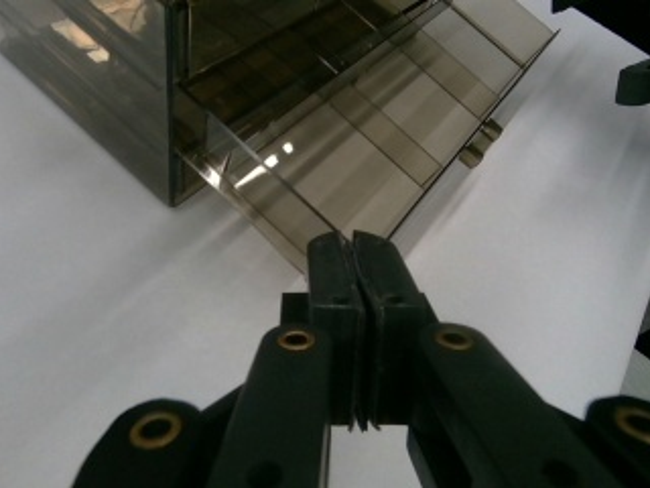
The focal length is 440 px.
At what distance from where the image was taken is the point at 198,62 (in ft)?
0.491

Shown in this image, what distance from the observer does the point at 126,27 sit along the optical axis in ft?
0.451

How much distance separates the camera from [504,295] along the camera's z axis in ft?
0.771

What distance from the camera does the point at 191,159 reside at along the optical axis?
0.575 ft

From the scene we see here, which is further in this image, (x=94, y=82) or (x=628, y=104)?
(x=628, y=104)

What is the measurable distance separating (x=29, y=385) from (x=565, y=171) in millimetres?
321

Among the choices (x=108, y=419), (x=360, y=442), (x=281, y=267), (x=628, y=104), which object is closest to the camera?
(x=108, y=419)

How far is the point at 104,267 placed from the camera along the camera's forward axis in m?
0.181

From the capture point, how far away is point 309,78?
239 mm

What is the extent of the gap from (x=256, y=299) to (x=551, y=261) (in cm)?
17.1

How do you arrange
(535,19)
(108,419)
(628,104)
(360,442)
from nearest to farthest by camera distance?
(108,419) < (360,442) < (628,104) < (535,19)

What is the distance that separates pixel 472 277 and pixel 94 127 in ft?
0.659

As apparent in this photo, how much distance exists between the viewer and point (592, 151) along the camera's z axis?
12.65 inches

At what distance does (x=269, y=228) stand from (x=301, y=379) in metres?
0.114

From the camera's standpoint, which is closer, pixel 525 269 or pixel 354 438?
pixel 354 438

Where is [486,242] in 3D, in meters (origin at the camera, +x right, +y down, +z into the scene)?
(0.089, 0.000, 0.250)

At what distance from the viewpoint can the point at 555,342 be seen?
0.753 ft

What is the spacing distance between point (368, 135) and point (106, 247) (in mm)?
159

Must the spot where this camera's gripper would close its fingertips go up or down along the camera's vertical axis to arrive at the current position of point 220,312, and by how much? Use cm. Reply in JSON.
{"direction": "down", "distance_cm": 2.2}

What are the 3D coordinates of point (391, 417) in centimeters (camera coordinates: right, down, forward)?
(1.1, 3.1, 7.8)

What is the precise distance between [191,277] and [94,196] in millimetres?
59

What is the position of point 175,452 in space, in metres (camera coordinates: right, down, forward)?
(-0.018, 0.025, 0.051)

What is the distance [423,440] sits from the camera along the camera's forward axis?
7.4 centimetres

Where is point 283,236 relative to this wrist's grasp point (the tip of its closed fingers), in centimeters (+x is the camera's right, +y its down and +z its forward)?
(-2.0, -1.0, 5.6)

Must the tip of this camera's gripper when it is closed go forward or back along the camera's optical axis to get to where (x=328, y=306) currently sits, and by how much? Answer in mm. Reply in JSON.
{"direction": "back", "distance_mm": 36}

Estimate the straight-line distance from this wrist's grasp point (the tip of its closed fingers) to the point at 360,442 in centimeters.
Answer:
9.6

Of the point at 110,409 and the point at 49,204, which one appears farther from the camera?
the point at 49,204
